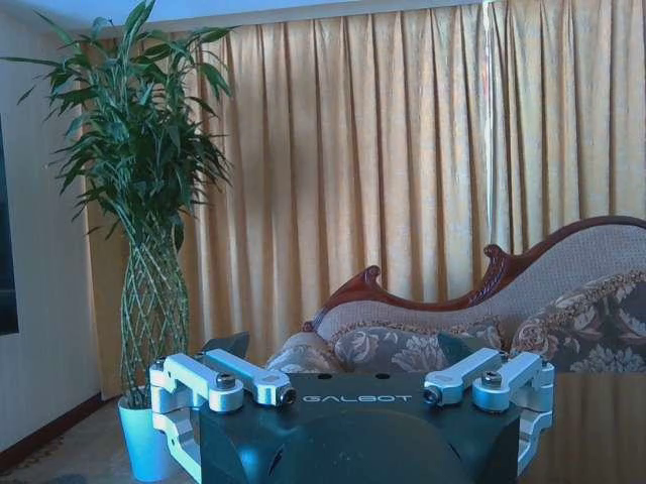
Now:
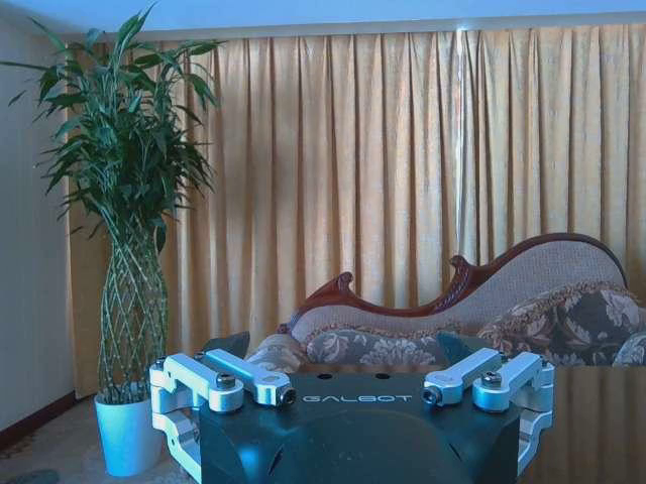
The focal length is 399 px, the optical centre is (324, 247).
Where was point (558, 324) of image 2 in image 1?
[610, 316]
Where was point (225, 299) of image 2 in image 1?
[247, 297]
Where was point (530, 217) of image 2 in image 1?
[567, 201]
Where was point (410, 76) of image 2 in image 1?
[433, 54]
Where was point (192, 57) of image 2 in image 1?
[203, 45]
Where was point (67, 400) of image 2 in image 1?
[93, 402]
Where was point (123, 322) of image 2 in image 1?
[143, 324]
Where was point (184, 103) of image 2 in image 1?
[197, 94]
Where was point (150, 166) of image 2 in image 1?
[165, 162]
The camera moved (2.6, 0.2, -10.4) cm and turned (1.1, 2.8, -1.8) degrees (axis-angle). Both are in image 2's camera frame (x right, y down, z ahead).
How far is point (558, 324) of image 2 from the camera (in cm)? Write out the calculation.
In image 1: (610, 316)
Lens distortion: small
With the camera's turn undone = (610, 316) rotated by (-1.1, -2.8, 1.8) degrees = (580, 330)
Shift in x = 580 - 558 = 22 px
Pixels from centre = 580 - 324 = 256 px
Depth = (focal length * move right - pixels from centre * move ahead) / shift = (399 * 2.6 - 256 * (-10.4)) / 22 = (1037.4 - (-2662.4)) / 22 = 3699.8 / 22 = 168.2 cm
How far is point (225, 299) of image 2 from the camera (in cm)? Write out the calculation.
In image 1: (247, 297)
Lens distortion: small
With the camera's turn undone = (247, 297) rotated by (-1.1, -2.8, 1.8) degrees = (225, 303)
Shift in y = 303 - 299 = 4 px, too small to triangulate
Depth ~ 255.4 cm
